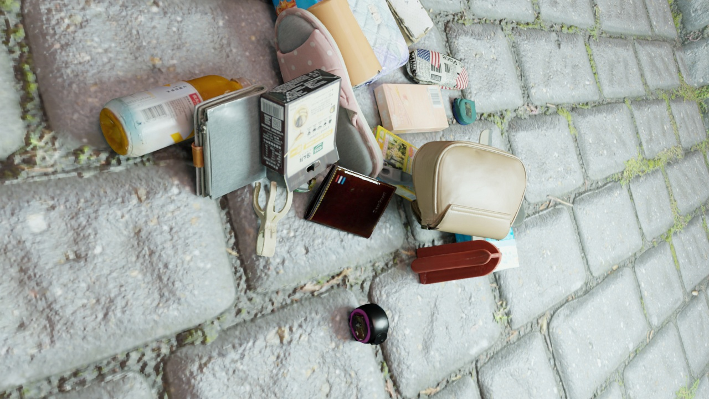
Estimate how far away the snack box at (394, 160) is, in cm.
86.7
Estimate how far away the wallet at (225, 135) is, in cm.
63.1
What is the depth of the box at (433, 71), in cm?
98.7
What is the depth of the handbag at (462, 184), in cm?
81.0
